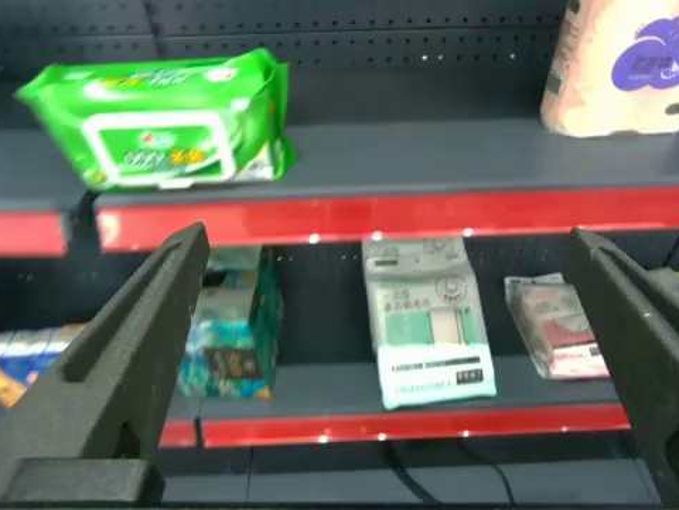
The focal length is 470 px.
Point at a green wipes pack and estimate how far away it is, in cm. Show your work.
Position in the image: (157, 116)
Endpoints: (49, 132), (286, 112)
Span in the image = sqrt((286 - 49)^2 + (132 - 112)^2) = 238 px
Physical span ≈ 21.1 cm
Depth = focal length * physical span / span in the image = 470 * 21.1 / 238 = 41.7 cm
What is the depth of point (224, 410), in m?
0.76
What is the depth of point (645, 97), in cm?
46.2
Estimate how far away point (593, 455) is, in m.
1.04
